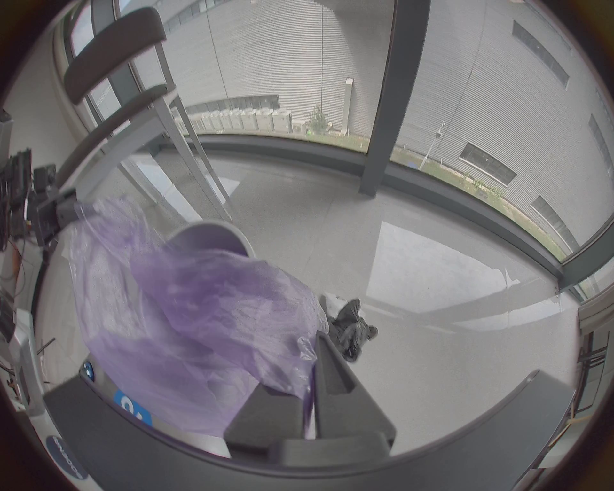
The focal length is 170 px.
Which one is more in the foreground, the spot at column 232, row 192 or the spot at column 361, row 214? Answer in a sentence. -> Between the spot at column 232, row 192 and the spot at column 361, row 214, the lens is nearest to the spot at column 361, row 214.
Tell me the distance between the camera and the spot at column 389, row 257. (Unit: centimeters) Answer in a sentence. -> The photo places the spot at column 389, row 257 at a depth of 45.8 cm.
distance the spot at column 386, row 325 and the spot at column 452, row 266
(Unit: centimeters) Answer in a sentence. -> The spot at column 386, row 325 and the spot at column 452, row 266 sit about 30.7 cm from each other.
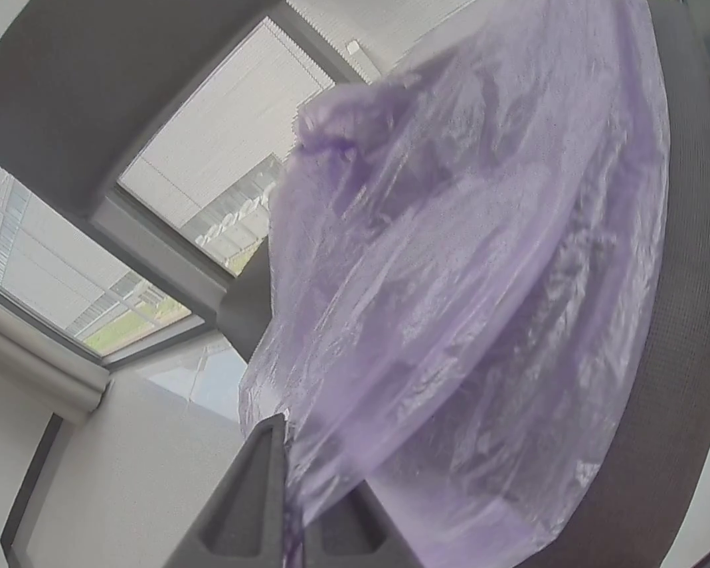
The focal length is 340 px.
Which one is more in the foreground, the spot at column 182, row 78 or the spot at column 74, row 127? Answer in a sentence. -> Between the spot at column 182, row 78 and the spot at column 74, row 127, the lens is nearest to the spot at column 74, row 127.
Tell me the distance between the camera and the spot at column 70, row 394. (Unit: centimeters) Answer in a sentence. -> The photo places the spot at column 70, row 394 at a depth of 152.9 cm.
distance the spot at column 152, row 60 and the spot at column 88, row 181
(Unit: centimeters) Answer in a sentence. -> The spot at column 152, row 60 and the spot at column 88, row 181 sit about 13.8 cm from each other.
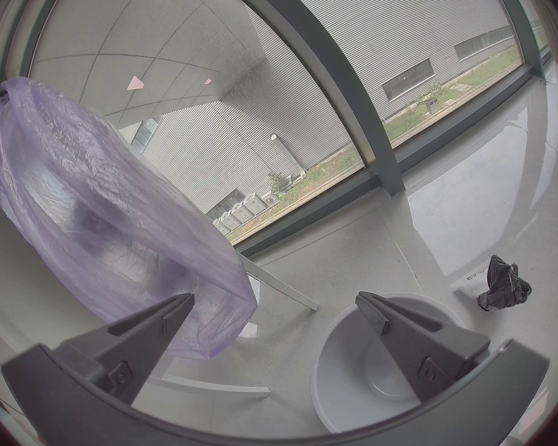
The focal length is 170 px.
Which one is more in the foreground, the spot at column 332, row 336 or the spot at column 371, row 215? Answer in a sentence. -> Between the spot at column 332, row 336 and the spot at column 371, row 215, the lens is nearest to the spot at column 332, row 336.
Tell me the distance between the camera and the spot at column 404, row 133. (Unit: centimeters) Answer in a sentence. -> The photo places the spot at column 404, row 133 at a depth of 54.9 cm.
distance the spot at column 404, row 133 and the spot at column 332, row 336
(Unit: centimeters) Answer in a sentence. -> The spot at column 404, row 133 and the spot at column 332, row 336 sit about 75.3 cm from each other.
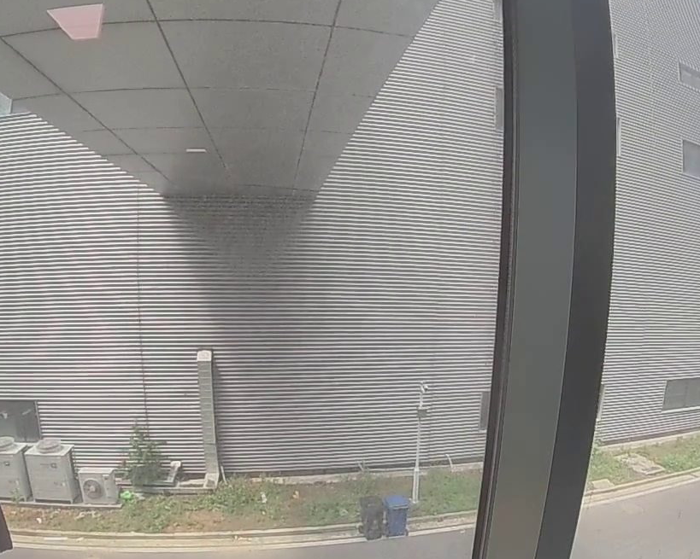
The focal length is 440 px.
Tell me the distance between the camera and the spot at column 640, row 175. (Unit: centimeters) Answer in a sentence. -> The photo places the spot at column 640, row 175 at a depth of 69.9 cm.
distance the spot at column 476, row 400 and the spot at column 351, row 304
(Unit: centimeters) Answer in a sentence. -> The spot at column 476, row 400 and the spot at column 351, row 304 sit about 25.5 cm from each other.
